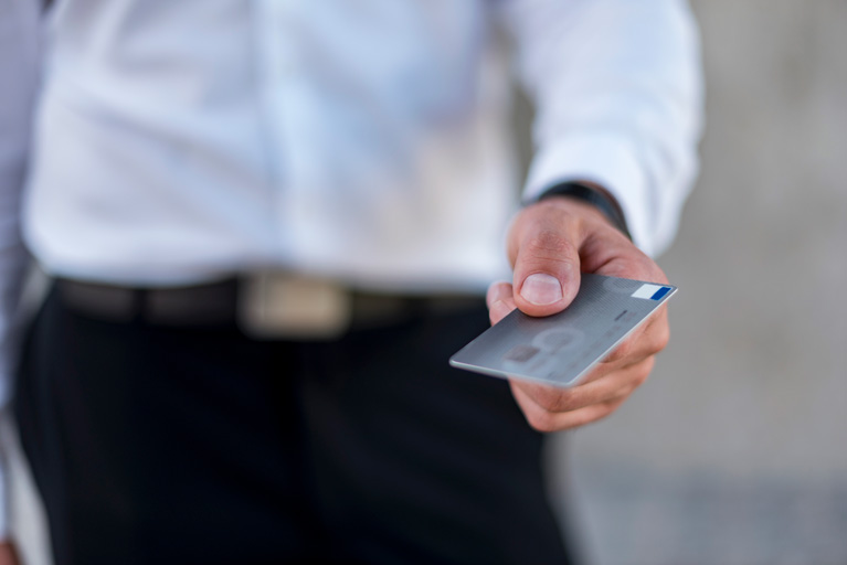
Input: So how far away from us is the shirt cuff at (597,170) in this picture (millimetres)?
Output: 471
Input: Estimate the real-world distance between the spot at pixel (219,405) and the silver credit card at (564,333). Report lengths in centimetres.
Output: 26.3
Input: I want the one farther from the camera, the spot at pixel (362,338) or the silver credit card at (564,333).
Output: spot at pixel (362,338)
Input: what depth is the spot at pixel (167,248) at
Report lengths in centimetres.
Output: 55.8
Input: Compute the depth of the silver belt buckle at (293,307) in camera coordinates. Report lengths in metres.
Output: 0.559
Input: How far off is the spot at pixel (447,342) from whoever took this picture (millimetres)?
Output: 603
